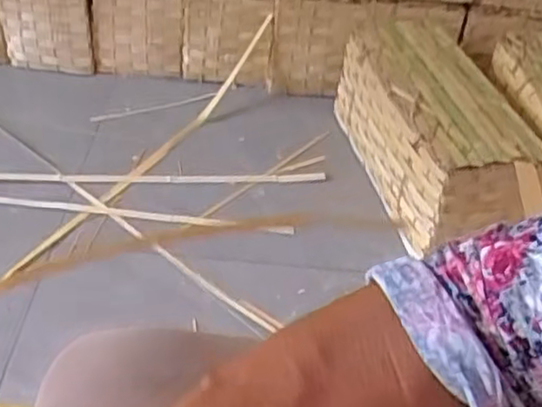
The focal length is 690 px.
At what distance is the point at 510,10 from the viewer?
1285 millimetres

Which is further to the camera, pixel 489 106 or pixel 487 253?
pixel 489 106

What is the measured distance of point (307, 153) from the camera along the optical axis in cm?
127.3

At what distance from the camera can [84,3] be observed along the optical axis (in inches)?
55.53

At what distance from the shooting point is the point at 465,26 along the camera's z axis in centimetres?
127.8

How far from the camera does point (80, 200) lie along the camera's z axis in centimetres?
113.7

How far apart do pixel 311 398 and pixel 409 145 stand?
78.7cm

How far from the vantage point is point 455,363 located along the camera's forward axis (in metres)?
0.288

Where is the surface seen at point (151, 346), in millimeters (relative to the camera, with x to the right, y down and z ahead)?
(-60, 71, 342)

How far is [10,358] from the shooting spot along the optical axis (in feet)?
2.959

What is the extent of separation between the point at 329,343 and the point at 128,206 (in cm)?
87.8

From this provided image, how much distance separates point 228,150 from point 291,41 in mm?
254

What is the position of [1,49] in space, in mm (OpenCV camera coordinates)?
(-590, -336, 1463)

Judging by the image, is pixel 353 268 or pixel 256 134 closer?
pixel 353 268

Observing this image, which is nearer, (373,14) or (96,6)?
(373,14)

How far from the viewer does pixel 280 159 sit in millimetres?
1256

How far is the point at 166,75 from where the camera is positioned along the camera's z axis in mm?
1433

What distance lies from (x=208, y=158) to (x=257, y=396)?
0.981m

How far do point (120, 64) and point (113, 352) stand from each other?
1213 millimetres

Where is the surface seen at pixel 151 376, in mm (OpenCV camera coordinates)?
(-56, 81, 321)

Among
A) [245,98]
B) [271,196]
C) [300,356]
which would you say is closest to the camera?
[300,356]

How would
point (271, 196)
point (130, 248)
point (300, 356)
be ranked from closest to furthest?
point (300, 356) → point (130, 248) → point (271, 196)

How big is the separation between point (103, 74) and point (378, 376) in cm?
130.2
